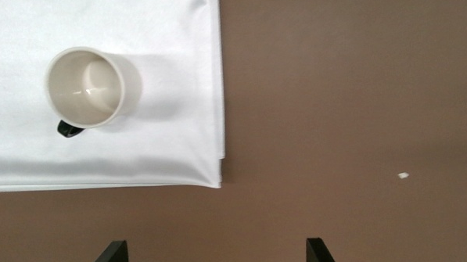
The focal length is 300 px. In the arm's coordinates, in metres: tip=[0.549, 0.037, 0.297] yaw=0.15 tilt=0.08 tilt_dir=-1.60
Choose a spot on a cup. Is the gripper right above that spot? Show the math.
Cup: pixel (92, 84)
Going straight down, the gripper lands at: (231, 136)
Gap right in the picture ≈ -0.198 m
Gap up in the picture ≈ 0.079 m
Picture right, in the arm's axes = (cos(yaw), sin(yaw)) = (cos(0.15), sin(0.15)) = (0.989, 0.149)
Picture up, in the arm's axes = (-sin(yaw), cos(yaw)) = (-0.149, 0.989)
Move = gap right × picture right + gap up × picture up = -0.198 × (0.989, 0.149) + 0.079 × (-0.149, 0.989) = (-0.208, 0.049) m
New position = tip + move = (0.549, 0.037) + (-0.208, 0.049) = (0.341, 0.086) m
Length of the move = √((-0.208)² + 0.049²) = 0.214 m
Lined up (within 0.02 m)? 0.214 ≥ 0.02, so no
